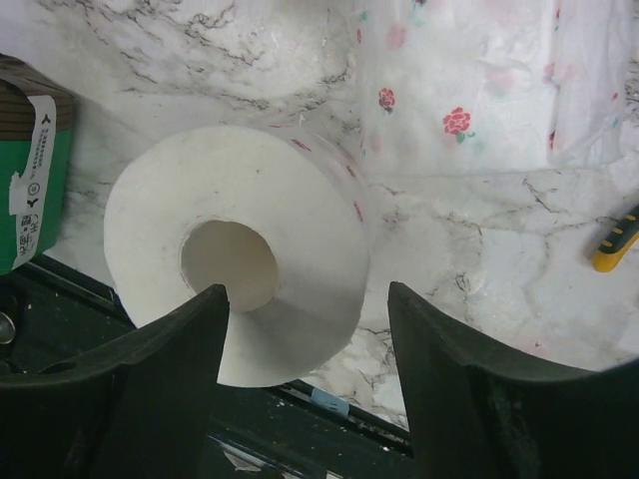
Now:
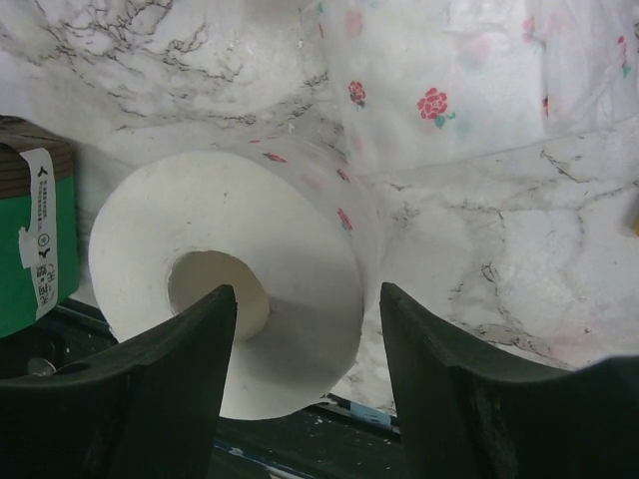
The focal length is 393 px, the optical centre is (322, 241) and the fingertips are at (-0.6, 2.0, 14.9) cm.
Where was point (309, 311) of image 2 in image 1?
[316, 292]
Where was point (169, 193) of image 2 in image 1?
[201, 161]
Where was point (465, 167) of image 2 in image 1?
[456, 182]
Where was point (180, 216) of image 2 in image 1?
[208, 184]
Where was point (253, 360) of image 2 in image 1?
[253, 331]
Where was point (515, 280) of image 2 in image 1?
[483, 292]
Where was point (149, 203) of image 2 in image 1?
[179, 167]
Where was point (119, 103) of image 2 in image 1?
[131, 64]
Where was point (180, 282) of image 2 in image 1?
[194, 248]
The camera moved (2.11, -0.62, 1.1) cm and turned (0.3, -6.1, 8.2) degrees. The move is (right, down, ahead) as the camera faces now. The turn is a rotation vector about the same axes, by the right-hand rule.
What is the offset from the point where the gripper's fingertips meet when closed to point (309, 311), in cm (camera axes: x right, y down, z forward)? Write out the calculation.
In image 1: (316, 292)
Lens distortion: small
Without the rotation = (316, 292) rotated by (-0.3, 6.1, -8.2) degrees = (365, 292)
Disparity in x = 365 - 309 = 56 px
Pixels from centre = 365 - 322 = 43 px
Depth = (focal length × move right - pixels from centre × move ahead) / disparity = (393 × 2.11 - 43 × 1.1) / 56 = (829.23 - 47.3) / 56 = 781.93 / 56 = 14.0 cm
Right of the camera = (x - centre x) × depth / focal length = (309 - 322) × 14.0 / 393 = -0.5 cm
Down from the camera = (y - centre y) × depth / focal length = (311 - 241) × 14.0 / 393 = 2.5 cm
Offset = (right, down, depth) - fingertips = (-0.5, 2.5, 14.0) - (-0.6, 2.0, 14.9) = (0.1, 0.5, -0.9) cm
Would closing now pinch that exact spot? yes
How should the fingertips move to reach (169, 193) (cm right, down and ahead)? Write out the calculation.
In image 1: (201, 161)
Lens distortion: small
Without the rotation = (201, 161) rotated by (-0.3, 6.1, -8.2) degrees = (236, 180)
Disparity in x = 236 - 169 = 67 px
Pixels from centre = 236 - 322 = -86 px
Depth = (focal length × move right - pixels from centre × move ahead) / disparity = (393 × 2.11 - (-86) × 1.1) / 67 = (829.23 - (-94.6)) / 67 = 923.83 / 67 = 13.8 cm
Right of the camera = (x - centre x) × depth / focal length = (169 - 322) × 13.8 / 393 = -5.4 cm
Down from the camera = (y - centre y) × depth / focal length = (193 - 241) × 13.8 / 393 = -1.7 cm
Offset = (right, down, depth) - fingertips = (-5.4, -1.7, 13.8) - (-0.6, 2.0, 14.9) = (-4.8, -3.7, -1.1) cm
Would closing now pinch that exact spot? no
